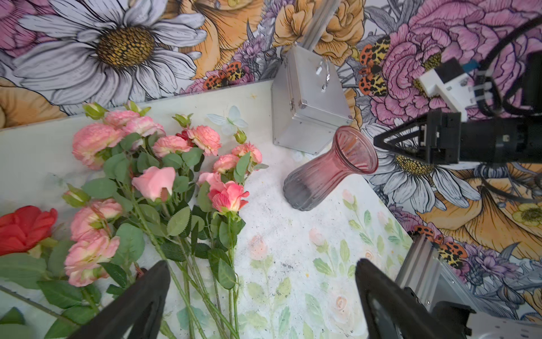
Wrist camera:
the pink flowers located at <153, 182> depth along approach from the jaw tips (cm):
19.8
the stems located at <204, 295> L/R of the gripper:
left
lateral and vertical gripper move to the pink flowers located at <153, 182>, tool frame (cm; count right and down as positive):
-18.0, 7.5
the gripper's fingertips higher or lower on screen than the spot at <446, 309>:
higher
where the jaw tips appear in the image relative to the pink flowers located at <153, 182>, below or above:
below
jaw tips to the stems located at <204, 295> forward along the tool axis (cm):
12.3
